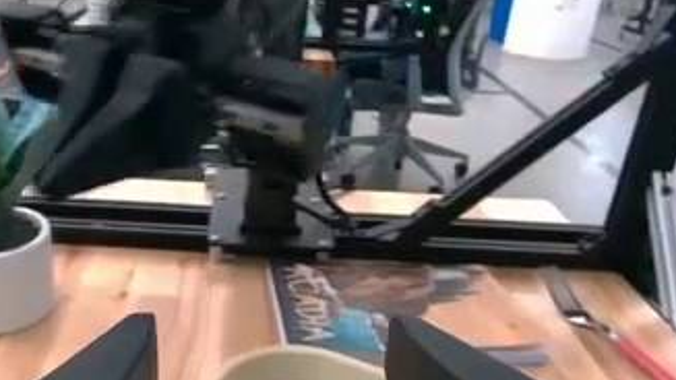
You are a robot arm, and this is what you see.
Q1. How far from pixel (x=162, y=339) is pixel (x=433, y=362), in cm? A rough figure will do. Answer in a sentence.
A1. Measured in 3D, the distance from pixel (x=433, y=362) to pixel (x=162, y=339) is 48 cm.

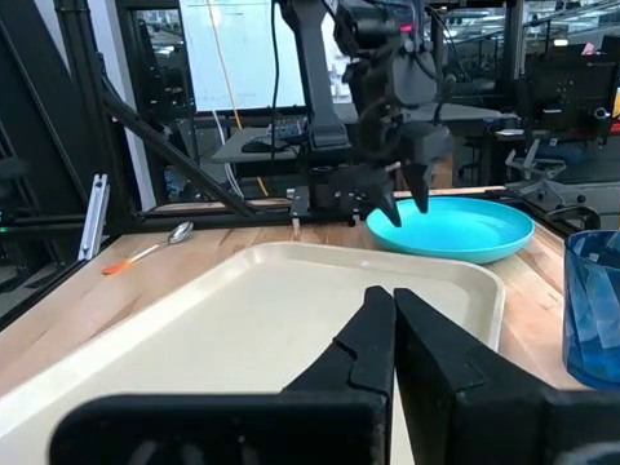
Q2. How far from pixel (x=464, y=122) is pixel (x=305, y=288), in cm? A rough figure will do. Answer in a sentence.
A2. Measured in 3D, the distance from pixel (x=305, y=288) to pixel (x=464, y=122) is 81 cm.

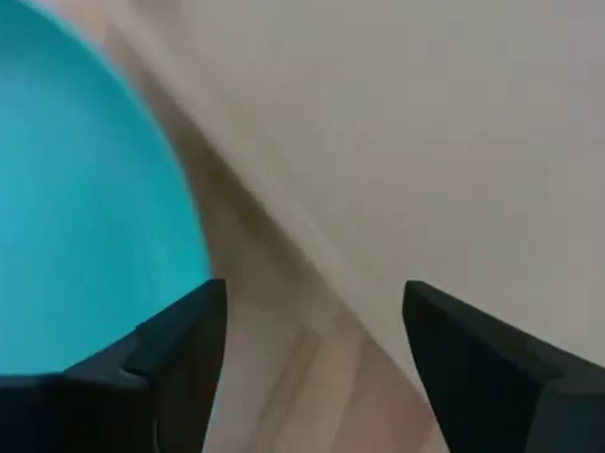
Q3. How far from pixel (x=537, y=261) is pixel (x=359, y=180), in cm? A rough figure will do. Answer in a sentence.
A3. Measured in 3D, the distance from pixel (x=359, y=180) to pixel (x=537, y=261) is 9 cm.

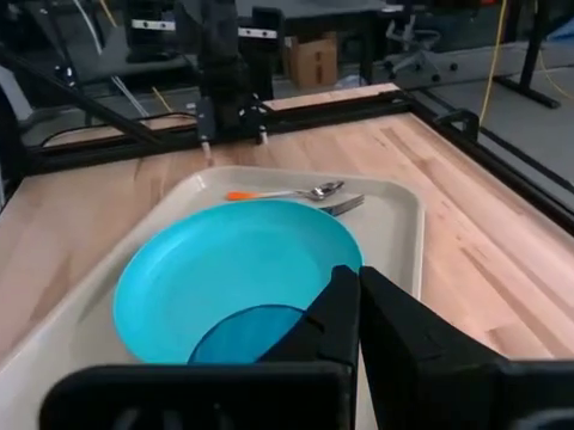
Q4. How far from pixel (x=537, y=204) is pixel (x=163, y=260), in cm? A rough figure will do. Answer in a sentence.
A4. Measured in 3D, the distance from pixel (x=163, y=260) to pixel (x=537, y=204) is 48 cm.

